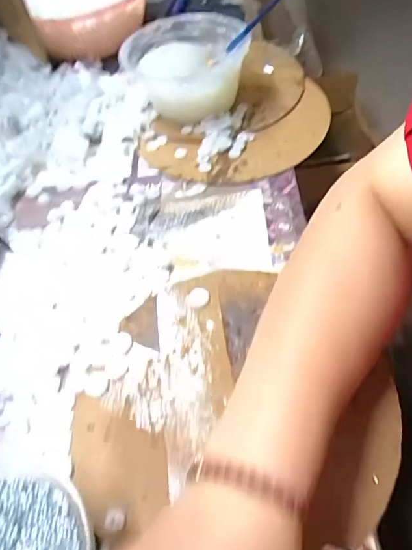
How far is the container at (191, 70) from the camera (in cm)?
53.1
